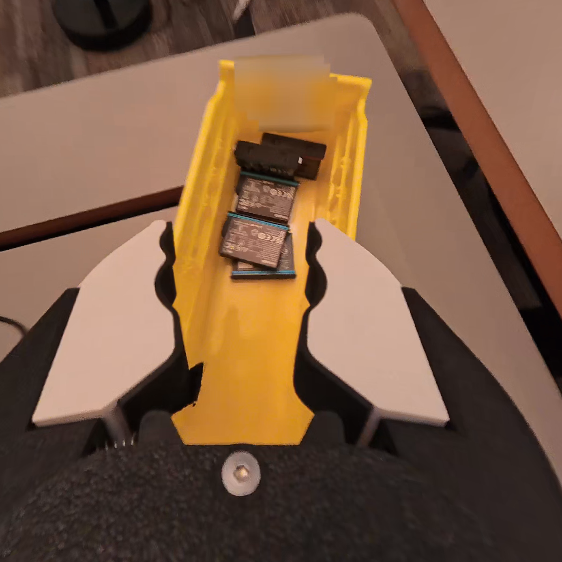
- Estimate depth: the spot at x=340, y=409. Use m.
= 0.073
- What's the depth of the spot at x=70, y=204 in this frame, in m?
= 0.288
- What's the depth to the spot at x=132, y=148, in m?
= 0.303
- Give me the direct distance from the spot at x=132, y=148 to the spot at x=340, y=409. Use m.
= 0.325
